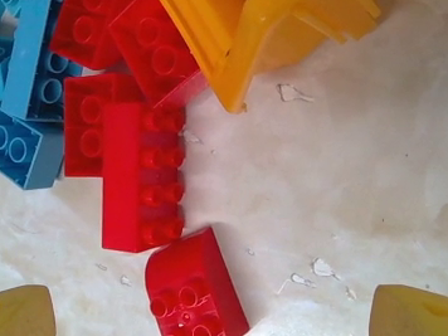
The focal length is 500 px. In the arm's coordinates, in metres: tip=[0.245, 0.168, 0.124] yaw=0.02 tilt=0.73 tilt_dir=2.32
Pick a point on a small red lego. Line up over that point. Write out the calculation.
Small red lego: pixel (196, 306)
Going straight down, the gripper lands at: (360, 230)
Gap right in the picture ≈ -0.062 m
Gap up in the picture ≈ -0.033 m
Picture right, in the arm's axes = (cos(yaw), sin(yaw)) = (cos(0.02), sin(0.02)) = (1.000, 0.020)
Picture up, in the arm's axes = (-sin(yaw), cos(yaw)) = (-0.020, 1.000)
Move = gap right × picture right + gap up × picture up = -0.062 × (1.000, 0.020) + (-0.033) × (-0.020, 1.000) = (-0.061, -0.034) m
New position = tip + move = (0.245, 0.168) + (-0.061, -0.034) = (0.184, 0.134) m
Distance to move = √((-0.061)² + (-0.034)²) = 0.070 m
Lined up before the move (within 0.02 m)? 0.070 ≥ 0.02, so no
